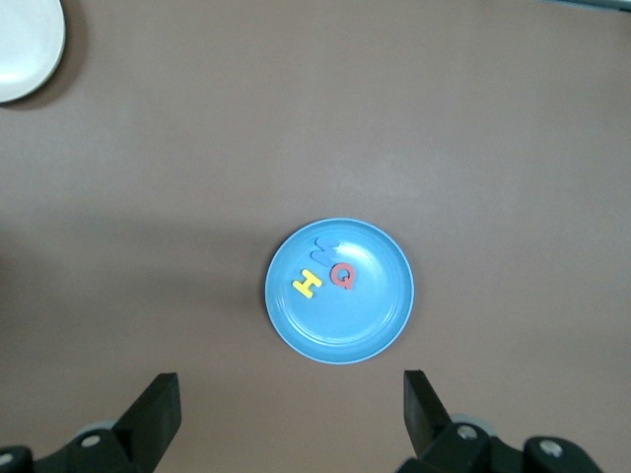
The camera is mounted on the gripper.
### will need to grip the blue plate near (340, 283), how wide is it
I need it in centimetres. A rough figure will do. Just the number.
20

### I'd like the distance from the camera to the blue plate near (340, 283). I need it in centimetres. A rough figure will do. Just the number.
52

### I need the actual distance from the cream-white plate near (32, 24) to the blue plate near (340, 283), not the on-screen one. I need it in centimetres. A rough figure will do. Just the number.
53

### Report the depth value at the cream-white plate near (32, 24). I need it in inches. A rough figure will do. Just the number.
20

